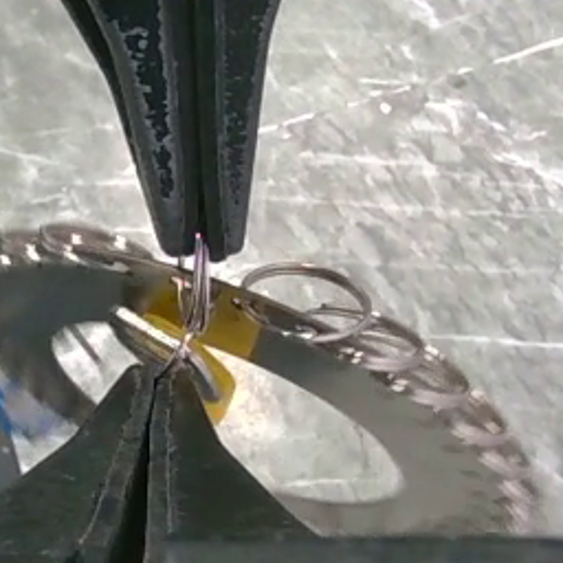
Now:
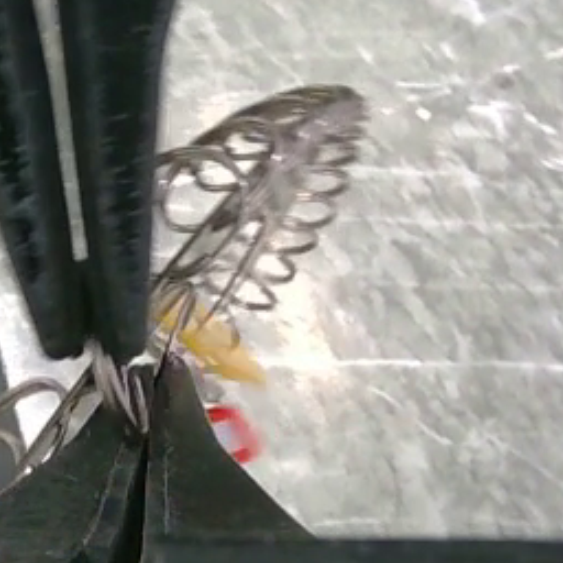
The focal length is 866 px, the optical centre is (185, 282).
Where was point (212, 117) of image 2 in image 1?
hidden
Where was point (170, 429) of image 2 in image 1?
on the gripper
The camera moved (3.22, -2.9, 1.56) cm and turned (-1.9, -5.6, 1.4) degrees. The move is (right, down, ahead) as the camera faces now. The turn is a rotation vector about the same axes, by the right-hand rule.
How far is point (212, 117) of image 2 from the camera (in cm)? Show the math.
Same point in image 1: hidden, so can't triangulate
Depth by eye ≈ 47.8 cm
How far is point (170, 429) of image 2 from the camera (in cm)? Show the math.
Same point in image 1: it moves with the camera, so can't triangulate
Depth by eye ≈ 11.2 cm
